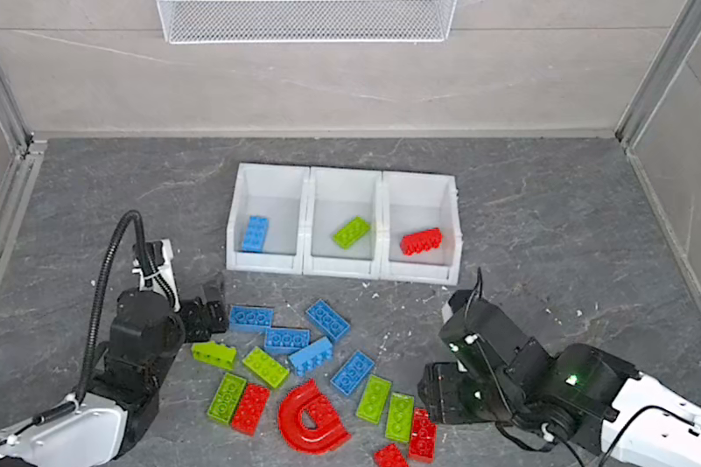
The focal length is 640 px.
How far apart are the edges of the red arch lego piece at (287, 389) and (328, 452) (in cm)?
9.9
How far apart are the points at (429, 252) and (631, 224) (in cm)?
36.9
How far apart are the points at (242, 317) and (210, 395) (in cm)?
12.5
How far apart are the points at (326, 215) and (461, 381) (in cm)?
44.7
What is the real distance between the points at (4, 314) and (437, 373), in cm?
67.3
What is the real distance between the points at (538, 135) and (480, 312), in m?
0.72
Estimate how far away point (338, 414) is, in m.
0.89
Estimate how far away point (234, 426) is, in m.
0.87
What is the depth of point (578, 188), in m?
1.16
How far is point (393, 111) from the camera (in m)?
1.23
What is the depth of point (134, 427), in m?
0.66
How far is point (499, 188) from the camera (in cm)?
115.4
